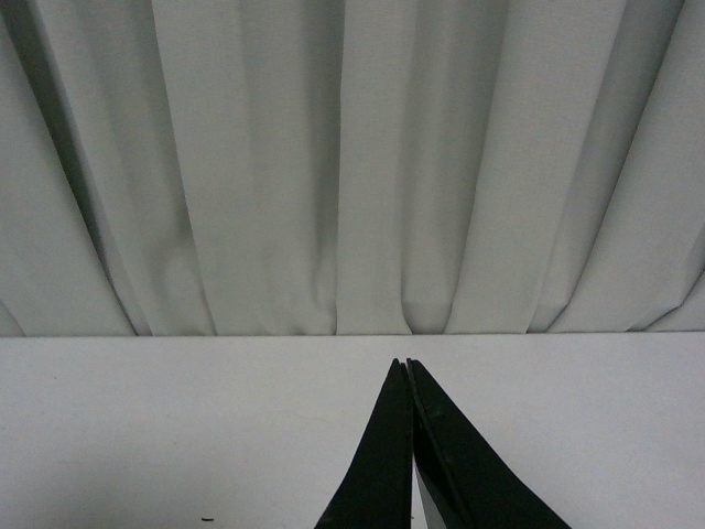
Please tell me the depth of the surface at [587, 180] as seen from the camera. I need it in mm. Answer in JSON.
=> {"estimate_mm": 410}
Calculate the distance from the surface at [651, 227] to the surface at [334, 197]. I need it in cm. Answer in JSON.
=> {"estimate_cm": 30.6}
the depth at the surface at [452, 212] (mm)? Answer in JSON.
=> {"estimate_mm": 424}
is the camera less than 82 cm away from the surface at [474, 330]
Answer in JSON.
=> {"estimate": true}
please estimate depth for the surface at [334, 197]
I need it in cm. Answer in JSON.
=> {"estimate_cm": 41.8}
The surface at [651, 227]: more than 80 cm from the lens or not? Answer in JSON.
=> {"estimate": false}
